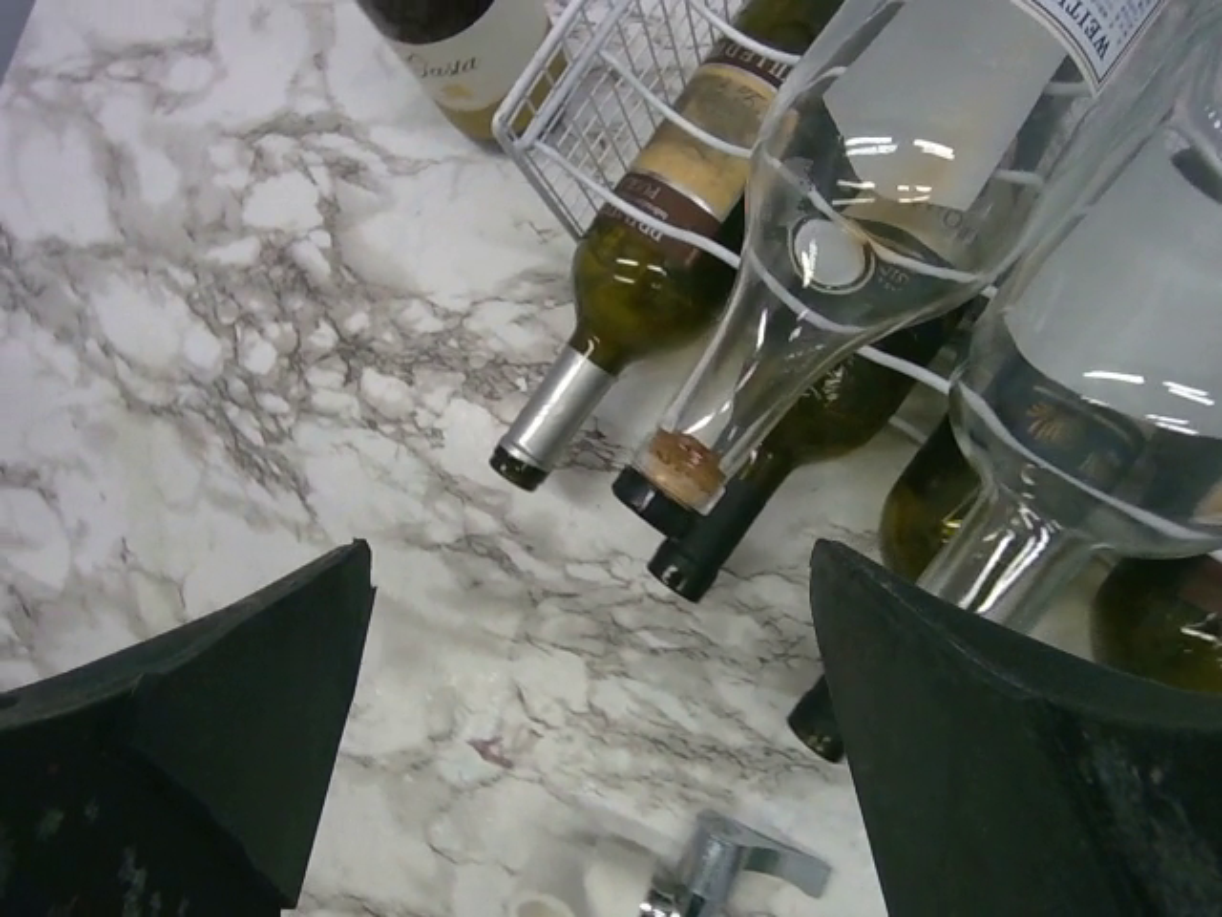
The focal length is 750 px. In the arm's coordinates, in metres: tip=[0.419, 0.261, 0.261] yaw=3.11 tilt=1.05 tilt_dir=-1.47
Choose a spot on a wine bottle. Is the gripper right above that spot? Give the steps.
Wine bottle: at (652, 291)
Spot straight below the gripper: (704, 574)
Gap right in the picture ≈ -0.016 m
Gap up in the picture ≈ 0.124 m
Picture right, in the arm's axes = (cos(yaw), sin(yaw)) = (cos(3.11), sin(3.11)) = (-1.000, 0.032)
Picture up, in the arm's axes = (-sin(yaw), cos(yaw)) = (-0.032, -1.000)
Move = gap right × picture right + gap up × picture up = -0.016 × (-1.000, 0.032) + 0.124 × (-0.032, -1.000) = (0.012, -0.125) m
New position = tip + move = (0.419, 0.261) + (0.012, -0.125) = (0.431, 0.136) m
Distance to move = √(0.012² + (-0.125)²) = 0.126 m
Lined up (within 0.02 m)? 0.126 ≥ 0.02, so no
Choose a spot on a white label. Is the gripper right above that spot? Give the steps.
White label: at (468, 71)
Spot straight below the gripper: (704, 574)
Gap right in the picture ≈ -0.100 m
Gap up in the picture ≈ 0.237 m
Picture right, in the arm's axes = (cos(yaw), sin(yaw)) = (cos(3.11), sin(3.11)) = (-1.000, 0.032)
Picture up, in the arm's axes = (-sin(yaw), cos(yaw)) = (-0.032, -1.000)
Move = gap right × picture right + gap up × picture up = -0.100 × (-1.000, 0.032) + 0.237 × (-0.032, -1.000) = (0.092, -0.240) m
New position = tip + move = (0.419, 0.261) + (0.092, -0.240) = (0.511, 0.021) m
Distance to move = √(0.092² + (-0.240)²) = 0.257 m
Lined up (within 0.02 m)? 0.257 ≥ 0.02, so no
